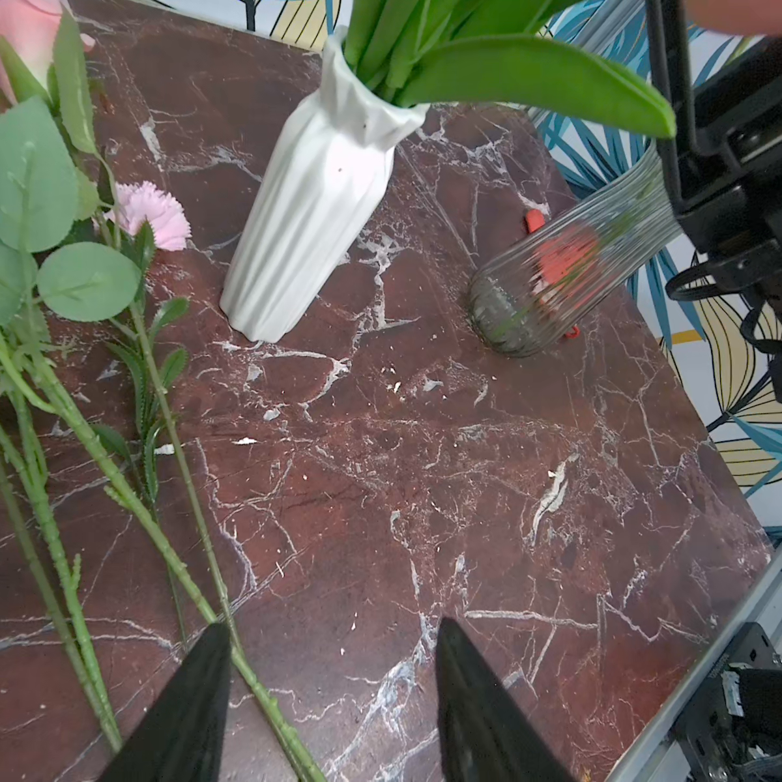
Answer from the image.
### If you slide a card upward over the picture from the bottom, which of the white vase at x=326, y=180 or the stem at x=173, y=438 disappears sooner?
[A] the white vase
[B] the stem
B

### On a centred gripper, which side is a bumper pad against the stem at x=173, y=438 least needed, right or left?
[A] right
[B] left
A

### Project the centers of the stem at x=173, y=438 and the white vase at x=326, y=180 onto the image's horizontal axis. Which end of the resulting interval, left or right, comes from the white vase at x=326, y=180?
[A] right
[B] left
A

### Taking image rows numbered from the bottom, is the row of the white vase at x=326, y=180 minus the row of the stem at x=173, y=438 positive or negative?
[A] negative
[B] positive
B

